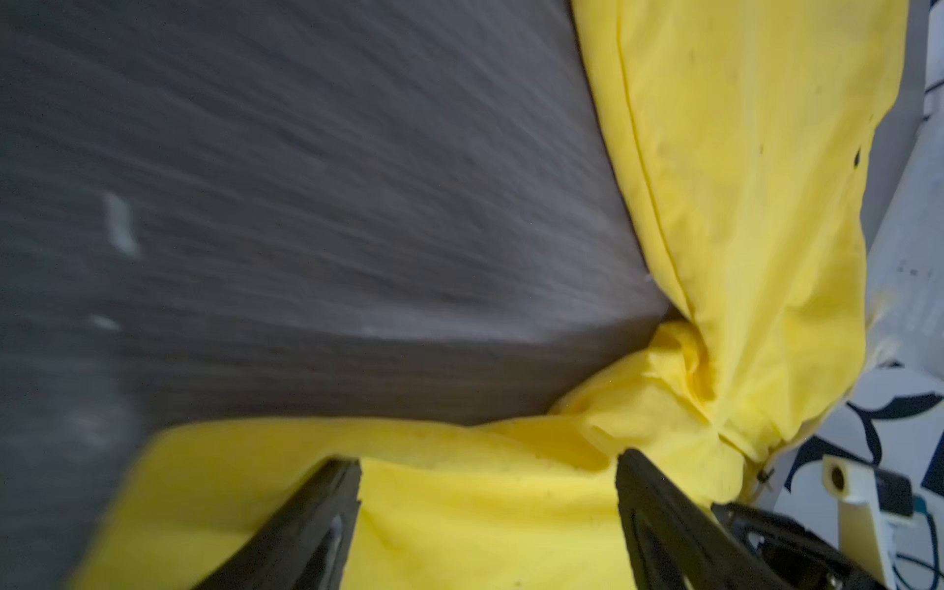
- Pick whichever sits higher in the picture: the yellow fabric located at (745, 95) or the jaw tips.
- The yellow fabric located at (745, 95)
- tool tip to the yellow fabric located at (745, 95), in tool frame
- Right by 11.6 centimetres, up by 9.2 centimetres, forward by 9.8 centimetres
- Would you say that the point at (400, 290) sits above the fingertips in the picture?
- Yes
